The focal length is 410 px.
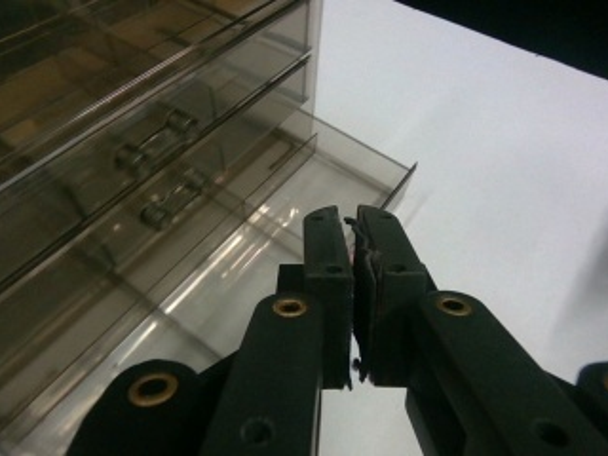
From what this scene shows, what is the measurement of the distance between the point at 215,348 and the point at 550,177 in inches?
9.63

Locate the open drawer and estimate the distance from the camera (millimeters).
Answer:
(219,285), 219 millimeters

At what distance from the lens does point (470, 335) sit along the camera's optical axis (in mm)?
66

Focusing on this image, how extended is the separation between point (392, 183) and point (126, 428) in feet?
0.740

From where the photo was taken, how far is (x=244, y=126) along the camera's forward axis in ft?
0.689

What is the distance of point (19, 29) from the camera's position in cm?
22.0

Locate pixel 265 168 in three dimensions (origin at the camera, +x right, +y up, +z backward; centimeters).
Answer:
(-2.4, 3.8, -26.1)

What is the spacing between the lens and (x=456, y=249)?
242 millimetres

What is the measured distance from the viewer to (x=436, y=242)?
24.4 centimetres

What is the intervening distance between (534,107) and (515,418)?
0.339 metres

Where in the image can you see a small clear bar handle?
(156,133)

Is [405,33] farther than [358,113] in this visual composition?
Yes

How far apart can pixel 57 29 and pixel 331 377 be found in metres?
0.254

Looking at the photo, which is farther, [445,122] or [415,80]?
[415,80]

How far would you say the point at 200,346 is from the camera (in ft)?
0.657

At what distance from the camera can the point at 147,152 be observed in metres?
0.155

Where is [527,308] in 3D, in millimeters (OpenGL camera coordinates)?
(121, -44, -222)

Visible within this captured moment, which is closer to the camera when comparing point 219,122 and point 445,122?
point 219,122

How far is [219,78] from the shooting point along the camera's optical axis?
7.03 inches
